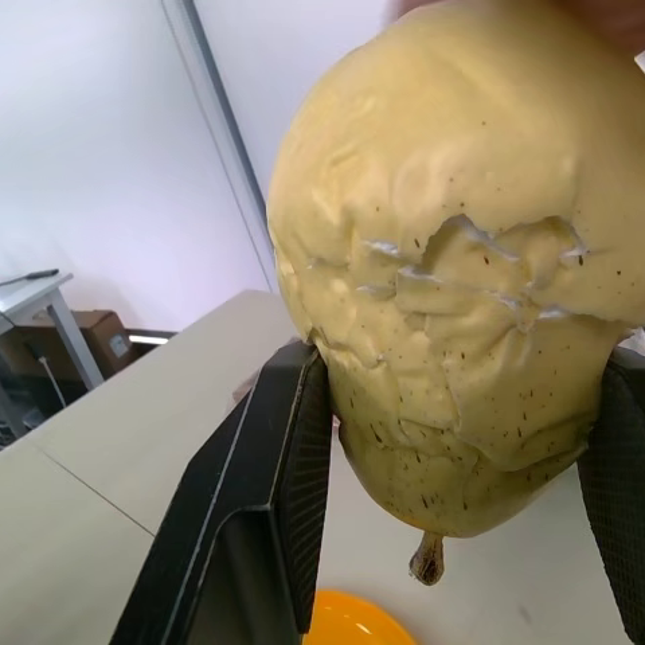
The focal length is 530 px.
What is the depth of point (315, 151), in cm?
7.4
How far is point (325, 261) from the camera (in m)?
0.07
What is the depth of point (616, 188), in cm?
6.3
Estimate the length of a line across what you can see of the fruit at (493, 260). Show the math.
Real size ≈ 6.5 cm
Endpoints: (370, 41), (590, 431)
Size in pixels = √((590 − 370)² + (431 − 41)²) = 448 px
